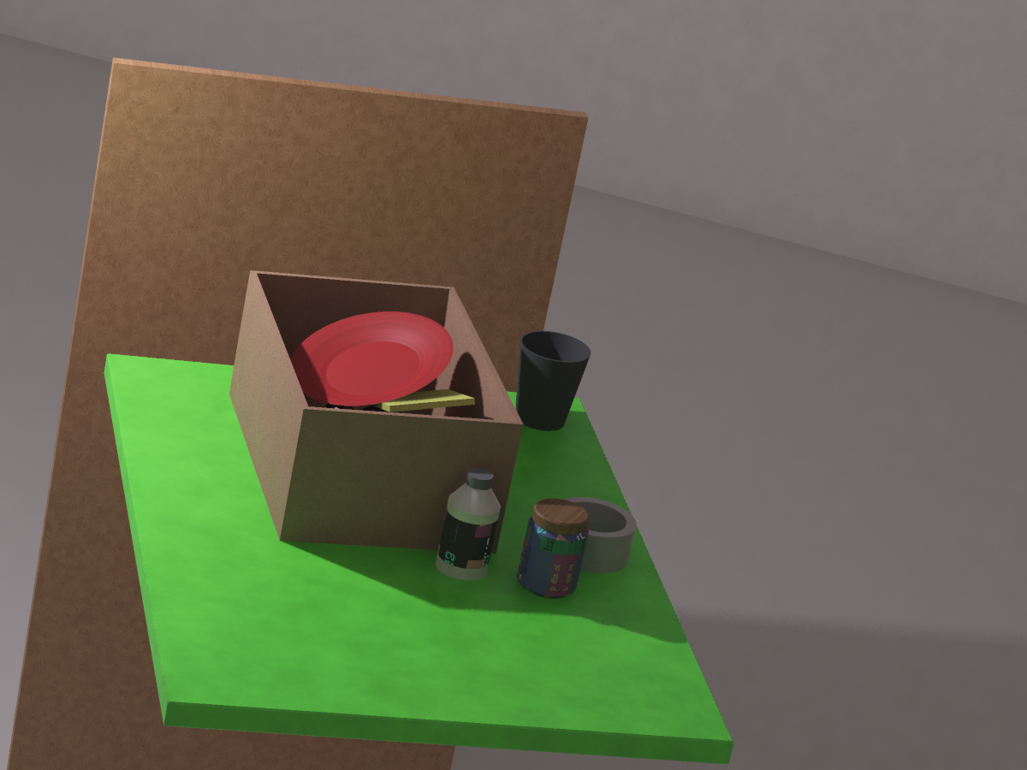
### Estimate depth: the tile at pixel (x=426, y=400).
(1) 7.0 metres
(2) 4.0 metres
(2)

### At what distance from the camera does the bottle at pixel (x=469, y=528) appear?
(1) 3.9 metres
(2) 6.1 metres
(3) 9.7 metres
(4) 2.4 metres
(1)

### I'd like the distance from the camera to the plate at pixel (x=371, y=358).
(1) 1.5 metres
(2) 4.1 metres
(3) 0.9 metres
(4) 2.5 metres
(2)

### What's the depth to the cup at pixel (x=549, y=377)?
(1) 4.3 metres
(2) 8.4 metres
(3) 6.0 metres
(1)

